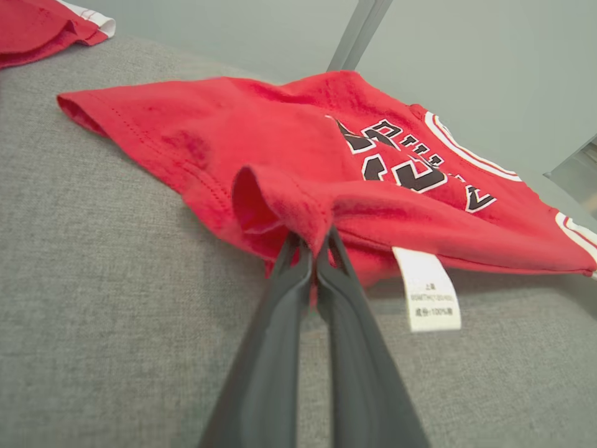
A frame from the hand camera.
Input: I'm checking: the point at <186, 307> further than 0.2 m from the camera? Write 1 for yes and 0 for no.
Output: 0
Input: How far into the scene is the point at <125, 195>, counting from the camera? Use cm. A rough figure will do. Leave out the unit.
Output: 14
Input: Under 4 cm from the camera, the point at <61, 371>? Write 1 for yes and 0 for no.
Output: 0
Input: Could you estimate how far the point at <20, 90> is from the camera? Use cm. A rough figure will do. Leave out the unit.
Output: 15
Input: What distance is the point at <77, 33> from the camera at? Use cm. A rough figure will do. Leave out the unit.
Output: 20
